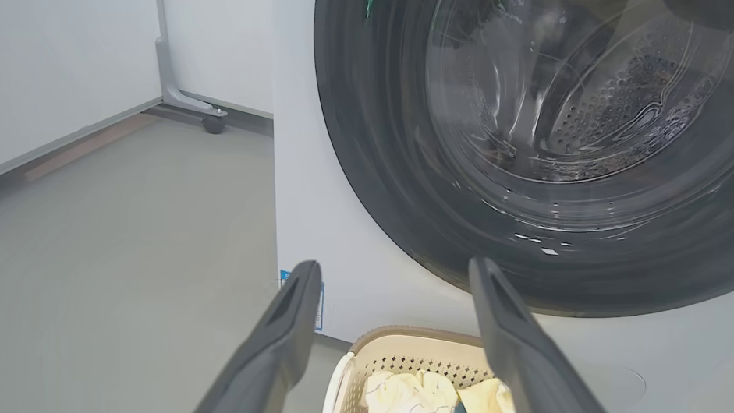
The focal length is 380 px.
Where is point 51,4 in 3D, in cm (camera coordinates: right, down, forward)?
(-62.6, -40.1, 75.6)

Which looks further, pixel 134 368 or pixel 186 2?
pixel 186 2

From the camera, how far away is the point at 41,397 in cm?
46.6

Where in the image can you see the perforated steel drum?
(629, 93)

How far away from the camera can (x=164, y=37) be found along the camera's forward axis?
1030 mm

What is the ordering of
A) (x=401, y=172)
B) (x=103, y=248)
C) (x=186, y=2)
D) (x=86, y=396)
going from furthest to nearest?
(x=186, y=2) → (x=103, y=248) → (x=86, y=396) → (x=401, y=172)

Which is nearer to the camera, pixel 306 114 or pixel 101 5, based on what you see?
pixel 306 114

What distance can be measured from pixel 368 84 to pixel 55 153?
0.951 m

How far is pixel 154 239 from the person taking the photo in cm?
71.8

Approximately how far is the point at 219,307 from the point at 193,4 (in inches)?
30.29

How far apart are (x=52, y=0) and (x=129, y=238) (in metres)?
0.509

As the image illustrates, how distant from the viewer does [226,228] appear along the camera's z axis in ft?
2.514

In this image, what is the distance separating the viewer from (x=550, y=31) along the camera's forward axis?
0.958ft

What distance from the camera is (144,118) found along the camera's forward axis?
1.123 metres

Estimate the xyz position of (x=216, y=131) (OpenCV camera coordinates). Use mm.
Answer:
(-420, -212, 1096)

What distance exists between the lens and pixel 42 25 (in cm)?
75.3

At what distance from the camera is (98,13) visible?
2.814 feet

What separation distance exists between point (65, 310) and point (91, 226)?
20.6cm
